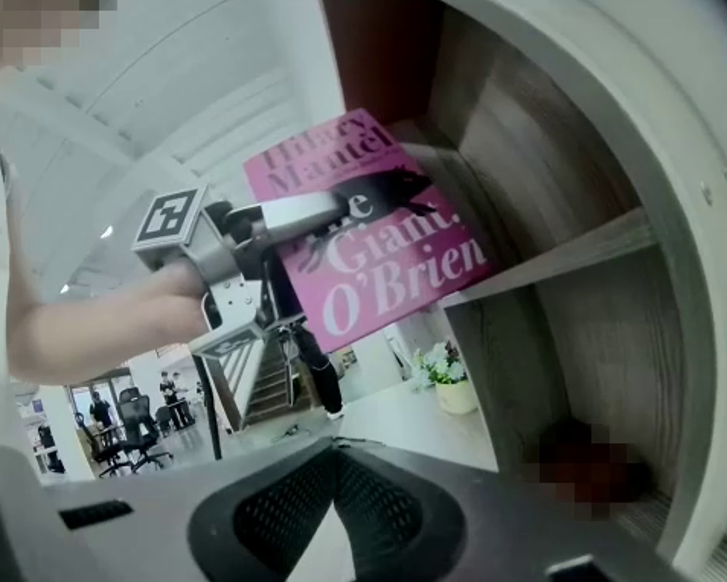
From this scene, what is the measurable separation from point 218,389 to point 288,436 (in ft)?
4.825

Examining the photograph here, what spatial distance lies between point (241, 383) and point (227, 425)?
2.789ft

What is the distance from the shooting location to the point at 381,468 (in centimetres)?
7.0

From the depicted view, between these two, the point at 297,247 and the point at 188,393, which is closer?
the point at 297,247

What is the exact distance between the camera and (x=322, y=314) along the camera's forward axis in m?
0.178

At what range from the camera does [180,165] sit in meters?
1.501

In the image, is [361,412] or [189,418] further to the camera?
[189,418]

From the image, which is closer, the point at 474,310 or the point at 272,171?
the point at 272,171

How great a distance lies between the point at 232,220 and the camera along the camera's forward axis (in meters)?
0.169

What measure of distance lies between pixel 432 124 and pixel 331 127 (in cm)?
18.0

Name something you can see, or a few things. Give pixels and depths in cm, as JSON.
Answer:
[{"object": "small potted plant", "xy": [444, 372], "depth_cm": 48.5}, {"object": "book", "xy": [369, 236], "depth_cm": 19.9}]

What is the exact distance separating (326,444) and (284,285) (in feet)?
0.499

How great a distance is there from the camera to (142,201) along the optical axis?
140.7 cm

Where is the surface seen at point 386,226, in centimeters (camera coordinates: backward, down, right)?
(-20.2, -5.7, 2.0)

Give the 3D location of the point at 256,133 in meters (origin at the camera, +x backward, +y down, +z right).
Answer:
(-1.706, -1.407, -0.873)

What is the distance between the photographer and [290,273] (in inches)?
7.35

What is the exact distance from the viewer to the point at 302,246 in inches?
7.59

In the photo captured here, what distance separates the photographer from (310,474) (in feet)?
0.239
